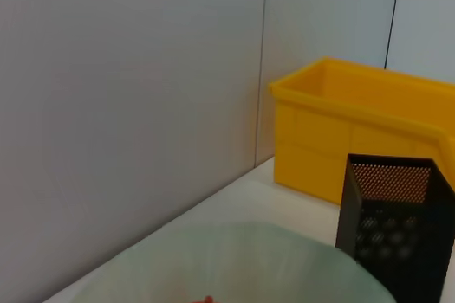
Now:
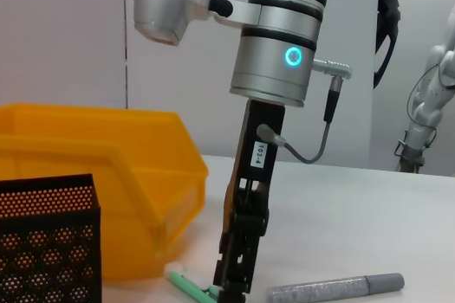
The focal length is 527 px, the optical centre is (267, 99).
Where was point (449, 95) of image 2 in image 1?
out of view
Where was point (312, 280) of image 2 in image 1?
out of view
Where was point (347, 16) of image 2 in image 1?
out of view
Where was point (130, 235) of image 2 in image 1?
hidden
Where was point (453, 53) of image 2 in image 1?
out of view
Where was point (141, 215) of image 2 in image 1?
out of view
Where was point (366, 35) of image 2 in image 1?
out of view
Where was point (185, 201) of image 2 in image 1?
out of view
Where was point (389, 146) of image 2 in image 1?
out of view
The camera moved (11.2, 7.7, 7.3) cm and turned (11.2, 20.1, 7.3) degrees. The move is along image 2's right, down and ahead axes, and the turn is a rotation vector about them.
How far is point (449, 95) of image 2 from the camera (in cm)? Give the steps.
Same point in image 1: out of view, so can't triangulate
Estimated depth: about 181.2 cm
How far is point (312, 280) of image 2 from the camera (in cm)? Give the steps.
Same point in image 1: out of view, so can't triangulate
Estimated depth: about 45.1 cm
